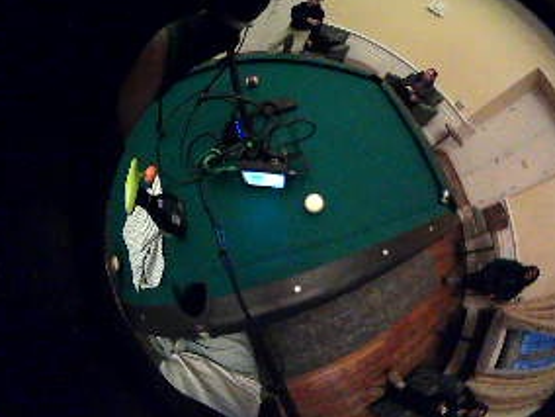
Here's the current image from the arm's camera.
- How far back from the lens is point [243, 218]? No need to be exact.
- 412 millimetres
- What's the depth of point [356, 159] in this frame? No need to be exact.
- 460 millimetres
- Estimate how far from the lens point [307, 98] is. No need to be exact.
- 540 millimetres
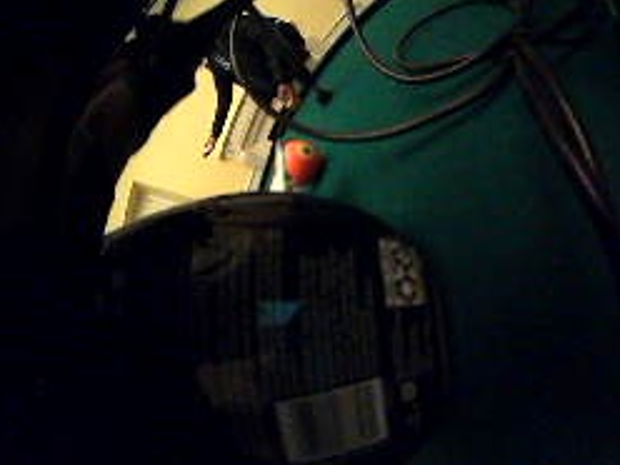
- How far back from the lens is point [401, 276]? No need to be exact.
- 80 millimetres
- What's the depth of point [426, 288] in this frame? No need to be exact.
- 83 millimetres
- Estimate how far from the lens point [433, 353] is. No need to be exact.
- 64 millimetres
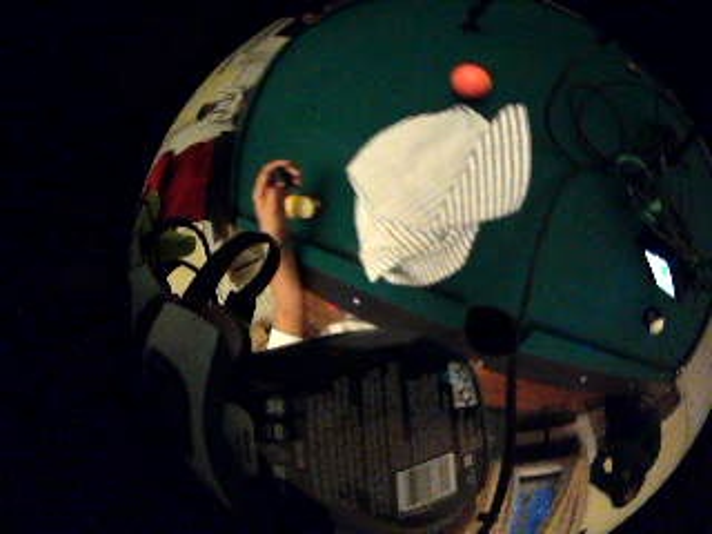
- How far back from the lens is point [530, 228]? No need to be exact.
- 243 millimetres
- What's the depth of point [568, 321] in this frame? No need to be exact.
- 256 millimetres
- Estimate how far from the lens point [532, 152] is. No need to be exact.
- 198 millimetres
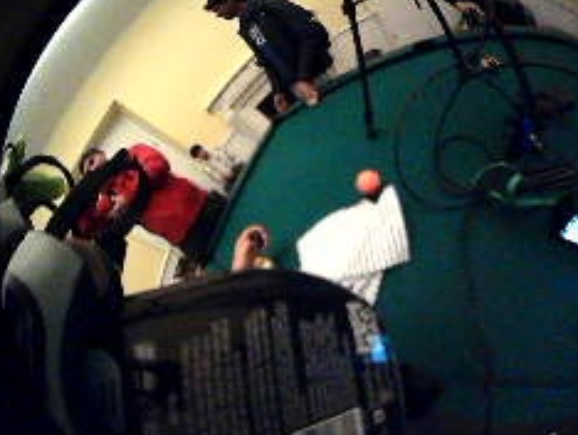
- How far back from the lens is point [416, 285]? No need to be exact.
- 289 millimetres
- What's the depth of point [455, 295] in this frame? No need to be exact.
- 226 millimetres
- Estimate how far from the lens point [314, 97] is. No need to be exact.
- 921 millimetres
